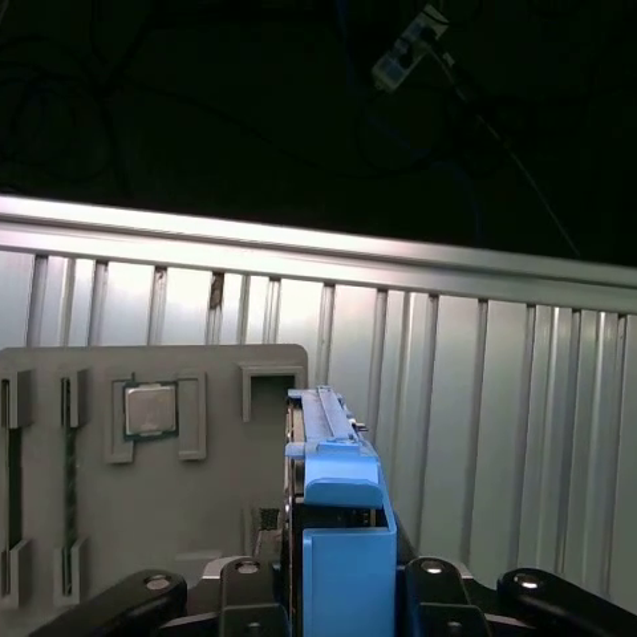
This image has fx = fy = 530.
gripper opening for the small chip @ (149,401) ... 3.2 cm.
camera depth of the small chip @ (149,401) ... 34.4 cm.
